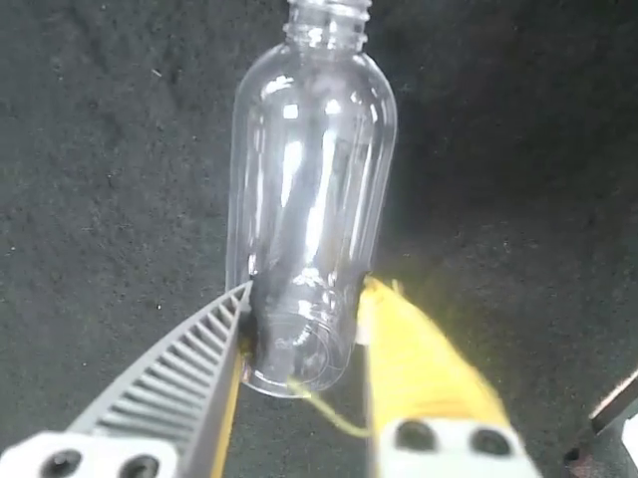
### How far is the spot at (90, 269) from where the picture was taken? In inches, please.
Maybe 6.9 in.

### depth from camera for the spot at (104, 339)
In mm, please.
187 mm.

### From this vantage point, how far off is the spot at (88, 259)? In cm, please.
About 17.3 cm from the camera.

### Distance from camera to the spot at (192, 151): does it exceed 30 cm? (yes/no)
no

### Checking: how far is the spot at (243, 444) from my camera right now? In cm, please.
Estimated at 19.5 cm.

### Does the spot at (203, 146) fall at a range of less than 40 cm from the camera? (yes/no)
yes

